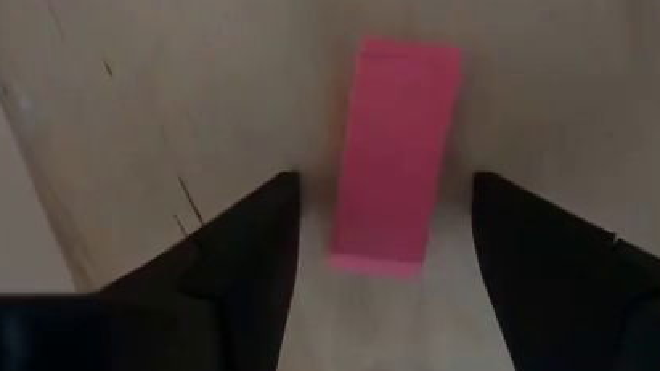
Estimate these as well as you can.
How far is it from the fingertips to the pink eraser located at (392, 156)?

The fingertips are 1.3 centimeters from the pink eraser located at (392, 156).

